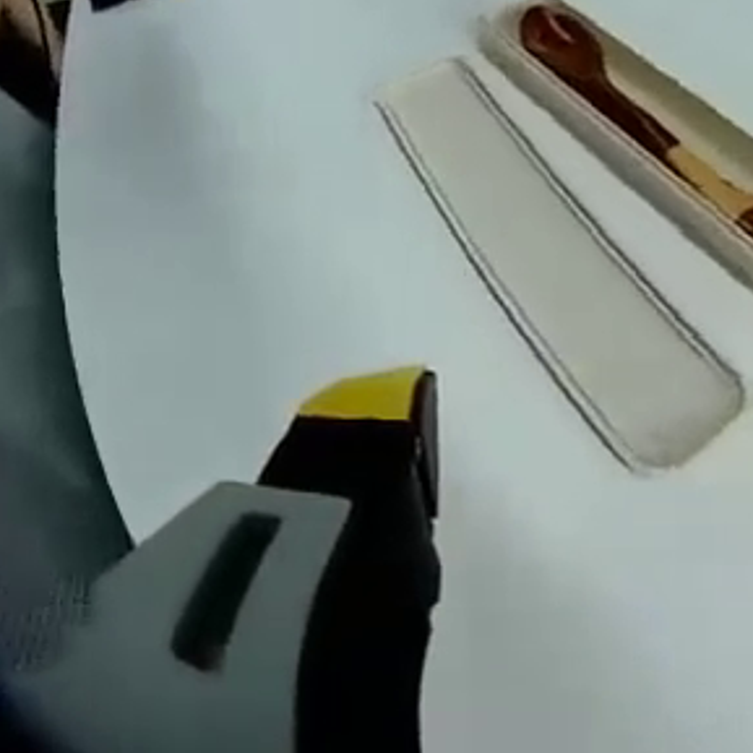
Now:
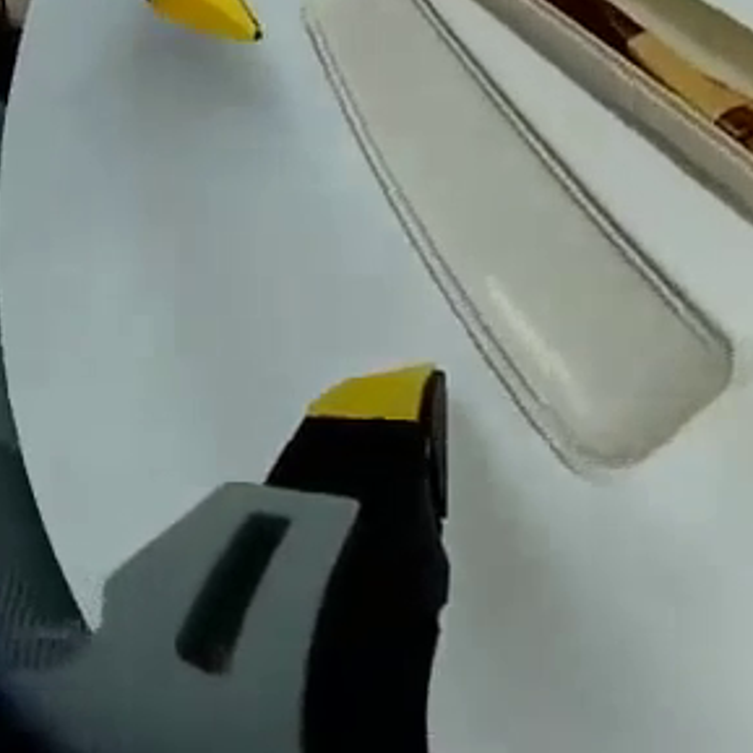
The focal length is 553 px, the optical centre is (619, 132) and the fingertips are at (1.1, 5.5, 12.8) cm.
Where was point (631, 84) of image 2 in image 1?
[667, 185]
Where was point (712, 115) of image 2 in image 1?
[732, 215]
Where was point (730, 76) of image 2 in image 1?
[746, 183]
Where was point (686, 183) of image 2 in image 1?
[708, 263]
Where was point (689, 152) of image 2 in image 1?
[712, 240]
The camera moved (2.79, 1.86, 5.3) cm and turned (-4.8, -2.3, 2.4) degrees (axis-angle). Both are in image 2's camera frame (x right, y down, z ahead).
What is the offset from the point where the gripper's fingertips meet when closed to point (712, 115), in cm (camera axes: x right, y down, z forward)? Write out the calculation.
In image 1: (732, 215)
Lens distortion: small
With the camera's turn undone = (732, 215) rotated by (4.8, 2.3, -2.4) degrees = (757, 163)
Disparity in y = 163 - 115 = 48 px
Pixels from centre = 163 - 132 = 31 px
Depth = (focal length × move down - pixels from centre × move ahead) / disparity = (553 × 1.86 - 31 × 5.3) / 48 = (1028.58 - 164.3) / 48 = 864.28 / 48 = 18.0 cm
Right of the camera = (x - centre x) × depth / focal length = (712 - 619) × 18.0 / 553 = 3.0 cm
Down from the camera = (y - centre y) × depth / focal length = (115 - 132) × 18.0 / 553 = -0.6 cm
Offset = (right, down, depth) - fingertips = (3.0, -0.6, 18.0) - (1.1, 5.5, 12.8) = (1.9, -6.1, 5.2) cm
If I closed now, would that point be between the fingertips? no
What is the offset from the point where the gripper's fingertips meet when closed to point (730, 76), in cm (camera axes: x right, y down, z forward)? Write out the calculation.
In image 1: (746, 183)
Lens distortion: small
With the camera's turn undone = (746, 183) rotated by (4.8, 2.3, -2.4) degrees = (770, 131)
Disparity in y = 131 - 76 = 55 px
Pixels from centre = 131 - 132 = -1 px
Depth = (focal length × move down - pixels from centre × move ahead) / disparity = (553 × 1.86 - (-1) × 5.3) / 55 = (1028.58 - (-5.3)) / 55 = 1033.88 / 55 = 18.8 cm
Right of the camera = (x - centre x) × depth / focal length = (730 - 619) × 18.8 / 553 = 3.8 cm
Down from the camera = (y - centre y) × depth / focal length = (76 - 132) × 18.8 / 553 = -1.9 cm
Offset = (right, down, depth) - fingertips = (3.8, -1.9, 18.8) - (1.1, 5.5, 12.8) = (2.7, -7.4, 6.0) cm
If I closed now, would that point be between the fingertips? no
